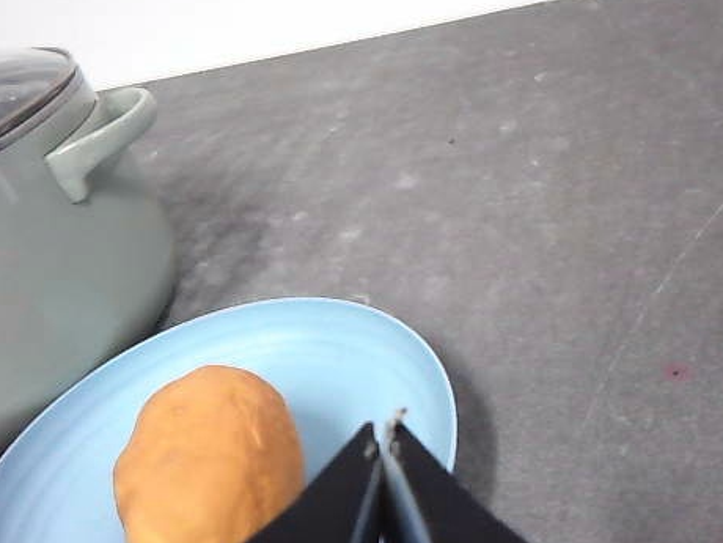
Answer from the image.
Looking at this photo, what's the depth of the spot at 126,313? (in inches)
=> 14.2
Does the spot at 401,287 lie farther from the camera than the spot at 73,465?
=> yes
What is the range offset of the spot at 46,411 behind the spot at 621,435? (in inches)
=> 2.7
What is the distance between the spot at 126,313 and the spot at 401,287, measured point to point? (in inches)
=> 5.5
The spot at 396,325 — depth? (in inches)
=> 12.2
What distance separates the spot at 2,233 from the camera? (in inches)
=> 12.0
